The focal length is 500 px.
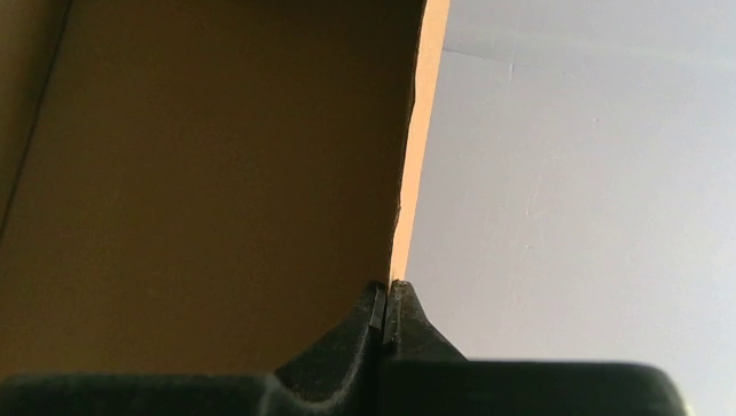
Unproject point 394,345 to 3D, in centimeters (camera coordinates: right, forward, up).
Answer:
(0.5, 9.2, -2.6)

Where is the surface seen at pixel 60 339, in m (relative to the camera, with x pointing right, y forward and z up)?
(-0.108, 0.182, -0.047)

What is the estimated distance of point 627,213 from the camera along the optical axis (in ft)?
1.79

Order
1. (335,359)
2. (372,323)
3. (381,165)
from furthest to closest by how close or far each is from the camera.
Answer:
(381,165) > (372,323) > (335,359)

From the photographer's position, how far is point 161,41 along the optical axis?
203mm

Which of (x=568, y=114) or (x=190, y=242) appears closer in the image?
(x=190, y=242)

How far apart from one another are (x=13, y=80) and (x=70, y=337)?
9.5 centimetres

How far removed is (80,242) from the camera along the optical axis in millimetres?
191

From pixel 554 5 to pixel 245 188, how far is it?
0.49 m

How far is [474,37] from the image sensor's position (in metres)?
0.56

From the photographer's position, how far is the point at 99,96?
20.2cm

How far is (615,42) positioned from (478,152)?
19.1 cm

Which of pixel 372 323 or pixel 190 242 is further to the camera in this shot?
pixel 190 242

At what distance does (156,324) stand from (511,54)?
1.626ft

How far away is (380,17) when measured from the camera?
0.19 meters

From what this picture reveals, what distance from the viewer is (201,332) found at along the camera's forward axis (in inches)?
6.91

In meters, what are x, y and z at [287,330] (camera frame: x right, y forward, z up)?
(-0.027, 0.171, -0.042)

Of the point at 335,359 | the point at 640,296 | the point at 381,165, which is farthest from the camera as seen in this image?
the point at 640,296

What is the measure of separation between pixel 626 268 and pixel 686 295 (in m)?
0.07

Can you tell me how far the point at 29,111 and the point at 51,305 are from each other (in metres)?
0.07

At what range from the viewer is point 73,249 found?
0.624 feet

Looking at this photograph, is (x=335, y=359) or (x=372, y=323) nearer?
(x=335, y=359)

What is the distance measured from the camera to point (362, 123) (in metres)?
0.19
